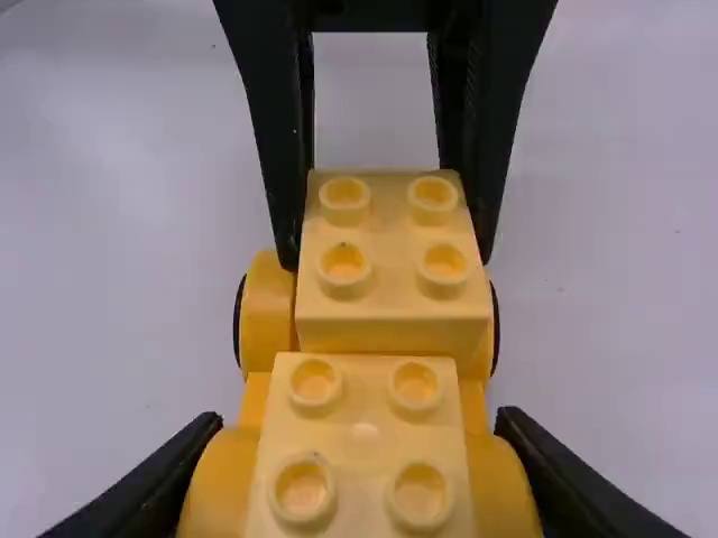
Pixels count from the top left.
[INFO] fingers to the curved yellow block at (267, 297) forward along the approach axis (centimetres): 1
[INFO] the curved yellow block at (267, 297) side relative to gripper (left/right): left
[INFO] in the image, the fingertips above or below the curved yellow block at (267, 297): below
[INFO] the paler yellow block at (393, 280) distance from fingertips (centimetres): 4
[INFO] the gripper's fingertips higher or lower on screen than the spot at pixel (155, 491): higher
